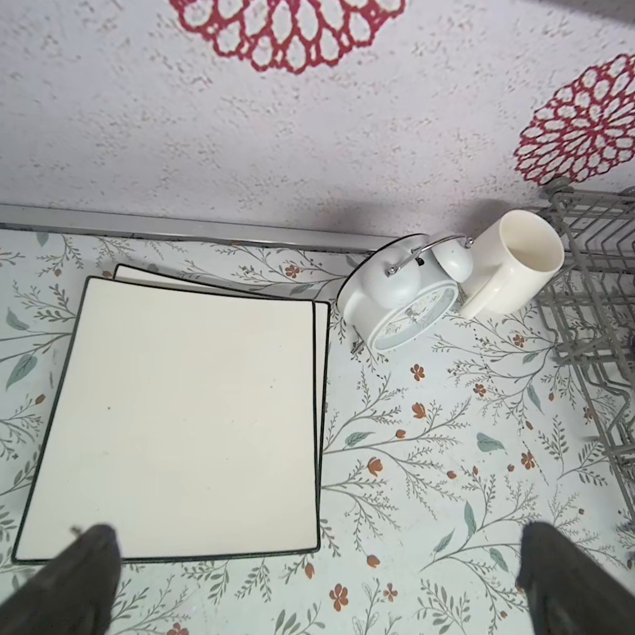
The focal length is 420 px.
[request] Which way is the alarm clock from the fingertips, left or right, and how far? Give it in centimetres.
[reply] Right: 5.2 centimeters
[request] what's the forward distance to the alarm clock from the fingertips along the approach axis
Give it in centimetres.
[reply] ~24.9 centimeters
